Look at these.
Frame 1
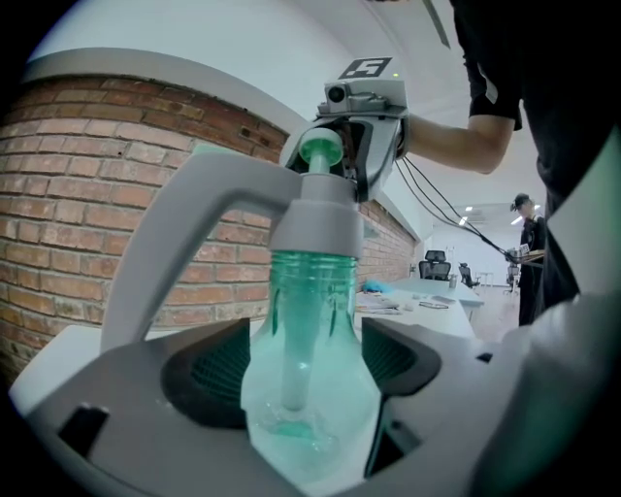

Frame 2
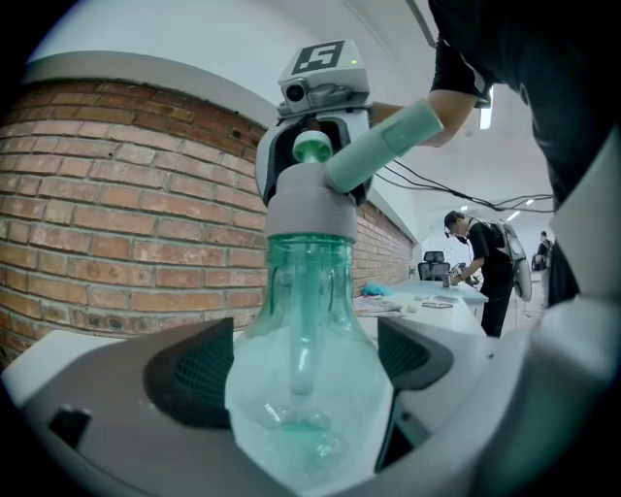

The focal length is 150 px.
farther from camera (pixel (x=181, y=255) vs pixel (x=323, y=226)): pixel (x=181, y=255)
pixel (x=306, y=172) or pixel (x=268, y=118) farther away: pixel (x=268, y=118)
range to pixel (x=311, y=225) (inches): 3.6
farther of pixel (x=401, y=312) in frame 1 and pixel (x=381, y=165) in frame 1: pixel (x=401, y=312) in frame 1
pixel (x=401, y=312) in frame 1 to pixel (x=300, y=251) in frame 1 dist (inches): 26.8
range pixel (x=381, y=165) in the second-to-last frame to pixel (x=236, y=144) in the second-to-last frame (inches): 19.8
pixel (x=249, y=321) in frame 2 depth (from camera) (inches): 15.9
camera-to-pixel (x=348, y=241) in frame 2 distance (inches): 4.2
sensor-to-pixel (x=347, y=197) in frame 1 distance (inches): 3.5
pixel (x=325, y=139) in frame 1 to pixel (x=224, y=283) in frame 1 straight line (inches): 16.7
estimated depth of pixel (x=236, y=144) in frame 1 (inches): 15.2
